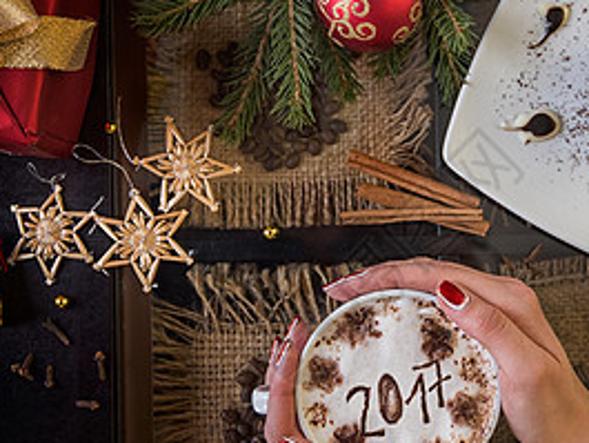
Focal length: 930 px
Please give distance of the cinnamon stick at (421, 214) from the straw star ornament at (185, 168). Approximately 5.4 inches
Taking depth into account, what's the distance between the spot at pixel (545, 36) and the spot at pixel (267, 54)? Approximately 6.2 inches
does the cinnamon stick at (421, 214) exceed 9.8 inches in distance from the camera Yes
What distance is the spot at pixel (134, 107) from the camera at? Approximately 20.9 inches
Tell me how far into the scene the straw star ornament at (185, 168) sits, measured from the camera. Approximately 20.6 inches
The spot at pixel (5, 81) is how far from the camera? Approximately 18.4 inches
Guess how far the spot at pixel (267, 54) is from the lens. Approximately 19.0 inches
